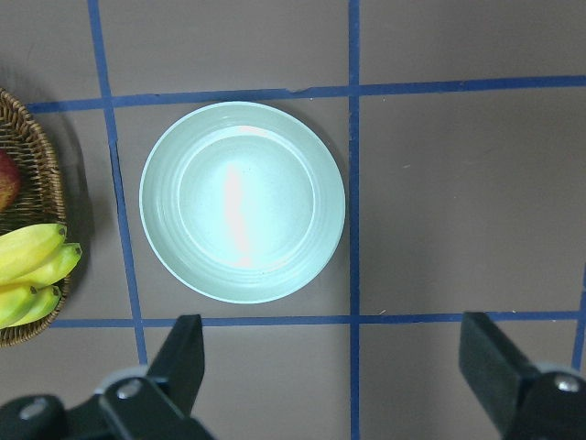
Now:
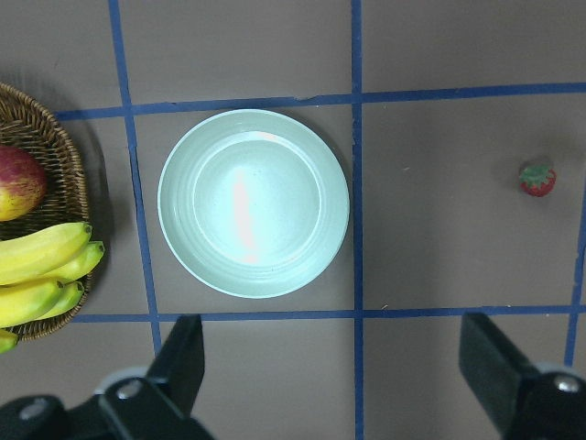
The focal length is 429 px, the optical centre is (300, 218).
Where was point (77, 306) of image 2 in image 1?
[54, 312]
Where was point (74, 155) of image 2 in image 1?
[49, 150]
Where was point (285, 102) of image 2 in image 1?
[276, 94]
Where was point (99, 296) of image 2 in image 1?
[78, 301]
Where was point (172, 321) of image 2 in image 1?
[157, 326]
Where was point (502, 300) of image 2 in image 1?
[506, 305]
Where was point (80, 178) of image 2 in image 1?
[55, 175]
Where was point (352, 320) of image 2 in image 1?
[347, 326]
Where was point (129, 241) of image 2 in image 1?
[110, 242]
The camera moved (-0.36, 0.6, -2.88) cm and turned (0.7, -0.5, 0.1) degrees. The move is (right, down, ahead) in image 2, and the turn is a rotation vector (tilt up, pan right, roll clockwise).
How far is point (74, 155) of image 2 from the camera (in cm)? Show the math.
In image 1: (49, 150)
Lens distortion: small
Without the rotation = (49, 150) rotated by (-0.7, 0.5, -0.1) degrees = (54, 156)
Disparity in x = 54 - 74 = -20 px
Pixels from centre = 54 - 300 = -246 px
Depth = (focal length * move right - pixels from centre * move ahead) / disparity = (429 * (-0.36) - (-246) * (-2.88)) / (-20) = (-154.44 - 708.48) / (-20) = -862.92 / (-20) = 43.1 cm
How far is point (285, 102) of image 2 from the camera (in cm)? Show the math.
In image 1: (276, 94)
Lens distortion: small
Without the rotation = (276, 94) rotated by (-0.7, 0.5, -0.1) degrees = (280, 100)
Disparity in x = 280 - 285 = -5 px, too small to triangulate
Estimated depth ~ 43.7 cm
